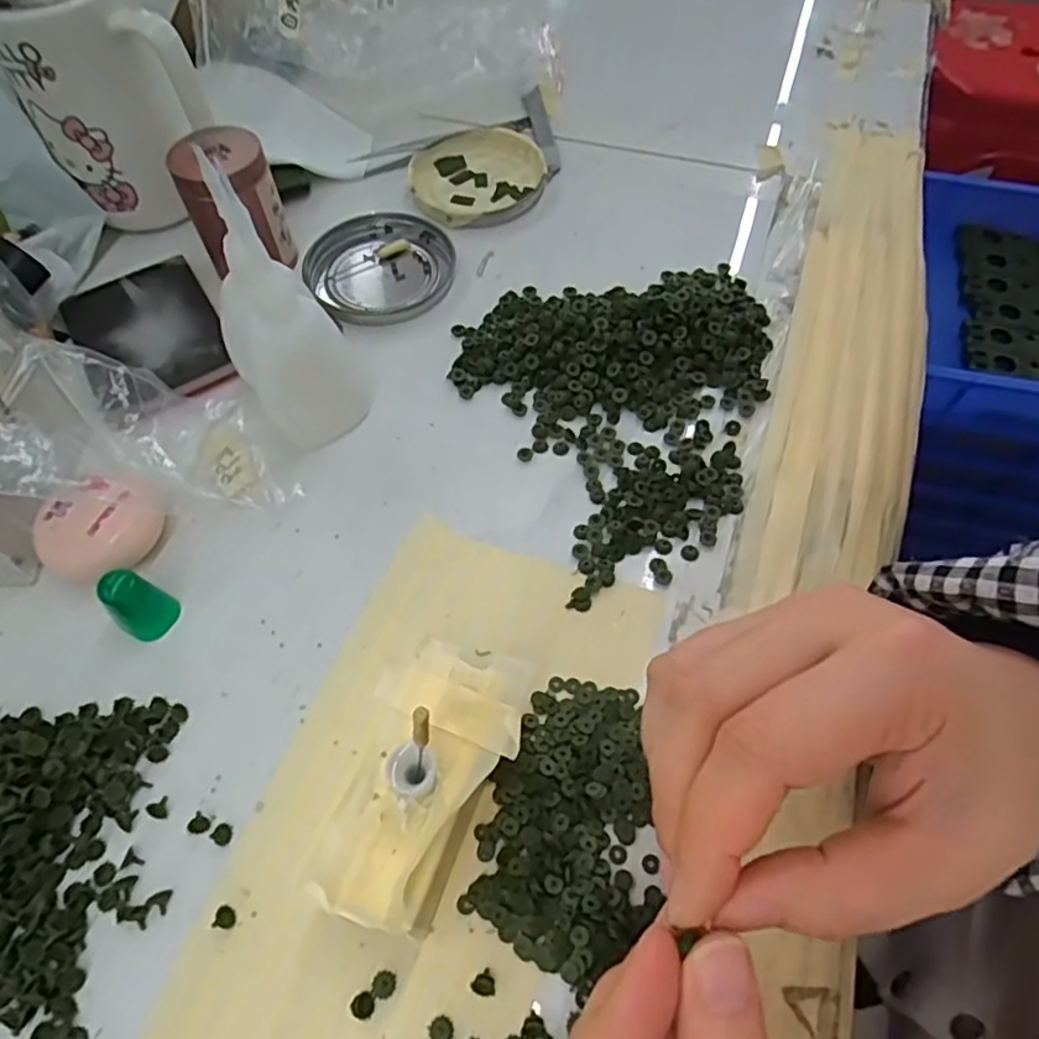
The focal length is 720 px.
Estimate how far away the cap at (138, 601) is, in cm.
27.6
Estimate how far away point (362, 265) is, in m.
0.386
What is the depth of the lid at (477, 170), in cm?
42.6
